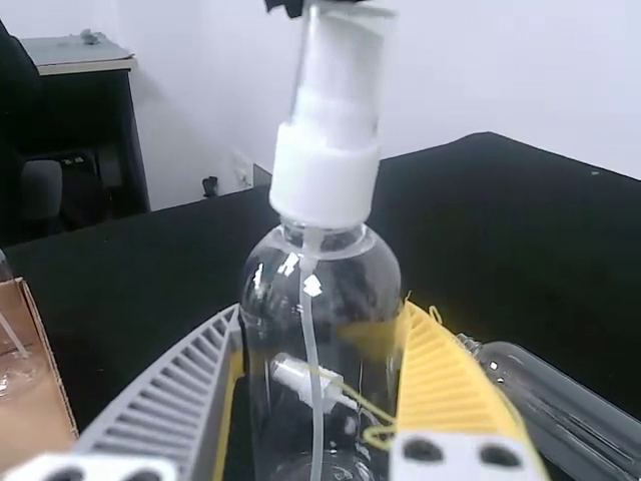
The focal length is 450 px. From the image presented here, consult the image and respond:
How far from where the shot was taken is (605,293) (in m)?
0.40

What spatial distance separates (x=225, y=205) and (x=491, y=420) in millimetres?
469

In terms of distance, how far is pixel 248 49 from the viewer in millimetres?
1371

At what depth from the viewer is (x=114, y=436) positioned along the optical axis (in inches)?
3.12

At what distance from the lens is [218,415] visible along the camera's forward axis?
9.3 centimetres

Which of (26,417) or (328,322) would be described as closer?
(328,322)

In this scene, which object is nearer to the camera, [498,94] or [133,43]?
[498,94]

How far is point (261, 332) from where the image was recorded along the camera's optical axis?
10.7cm

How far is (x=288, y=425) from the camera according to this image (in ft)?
0.37

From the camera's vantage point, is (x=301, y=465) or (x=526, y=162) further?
(x=526, y=162)

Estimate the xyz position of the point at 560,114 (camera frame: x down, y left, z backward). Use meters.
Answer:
(-0.183, -0.387, -0.703)

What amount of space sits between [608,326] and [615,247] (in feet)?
0.48

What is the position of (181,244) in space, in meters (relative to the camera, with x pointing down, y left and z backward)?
(0.010, 0.124, -0.448)

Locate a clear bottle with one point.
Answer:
[321,332]

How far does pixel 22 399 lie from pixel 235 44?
134.1 centimetres

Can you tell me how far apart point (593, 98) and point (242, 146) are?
1.10 meters

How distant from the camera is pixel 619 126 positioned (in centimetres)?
64.5

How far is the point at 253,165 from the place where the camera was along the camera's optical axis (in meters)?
1.55
